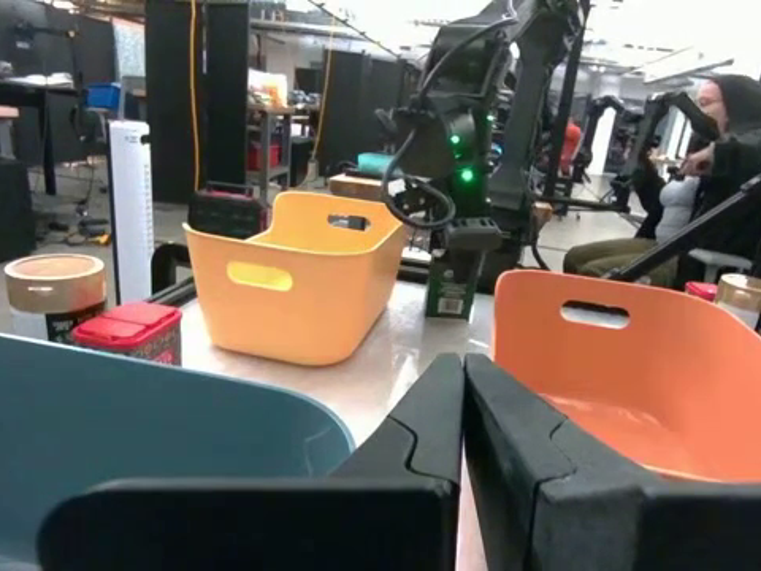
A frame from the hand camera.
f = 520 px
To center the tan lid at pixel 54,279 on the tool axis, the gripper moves 10.0 inches left and 2.1 inches down.
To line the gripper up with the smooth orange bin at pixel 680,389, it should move 8.4 inches right and 6.8 inches down.
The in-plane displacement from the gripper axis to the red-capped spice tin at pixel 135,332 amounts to 8.0 inches left and 3.5 inches down.
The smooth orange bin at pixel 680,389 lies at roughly 17.2 inches from the camera.
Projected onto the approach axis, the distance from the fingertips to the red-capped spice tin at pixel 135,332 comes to 8.7 inches.
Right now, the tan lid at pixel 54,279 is 13.5 inches from the gripper tips.
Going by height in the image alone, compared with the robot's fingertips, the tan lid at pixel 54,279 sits higher.
